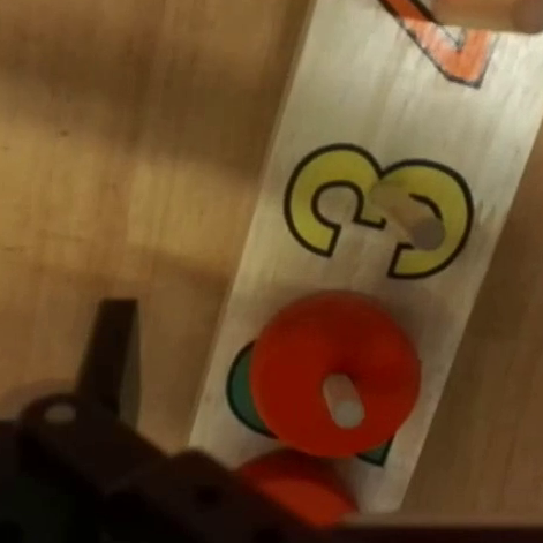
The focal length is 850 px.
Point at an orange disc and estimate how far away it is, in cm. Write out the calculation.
Location: (330, 337)
Edges: (250, 374), (419, 374)
Size in pixels = 419 - 250 = 169 px
True size: about 3.7 cm
Depth = focal length * true size / size in pixels = 850 * 3.7 / 169 = 18.6 cm
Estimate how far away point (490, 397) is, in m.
0.208
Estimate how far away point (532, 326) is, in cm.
20.3
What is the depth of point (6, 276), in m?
0.197
